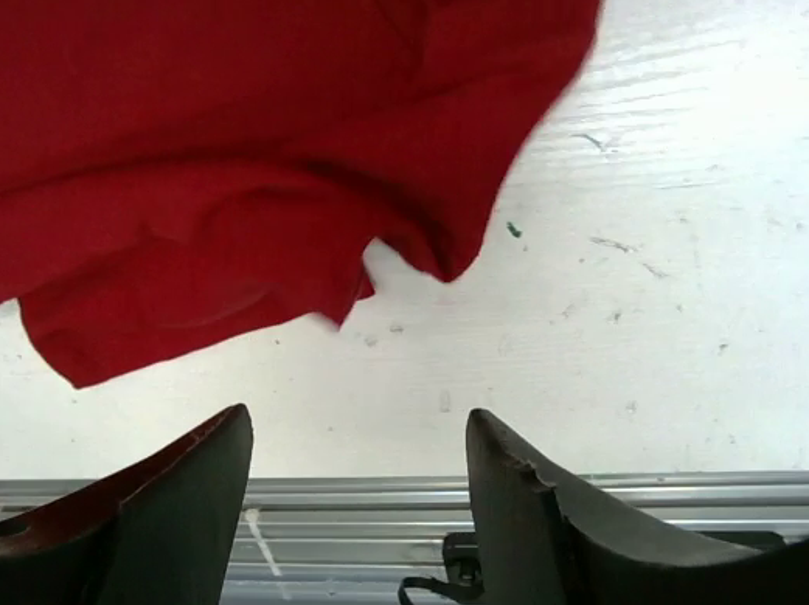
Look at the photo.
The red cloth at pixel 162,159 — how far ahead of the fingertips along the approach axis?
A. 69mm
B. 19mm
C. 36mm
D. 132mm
D.

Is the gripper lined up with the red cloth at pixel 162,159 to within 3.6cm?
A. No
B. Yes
A.

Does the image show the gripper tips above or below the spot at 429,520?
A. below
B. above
B.

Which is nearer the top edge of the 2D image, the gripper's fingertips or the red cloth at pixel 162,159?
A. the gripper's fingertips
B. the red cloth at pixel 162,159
B.

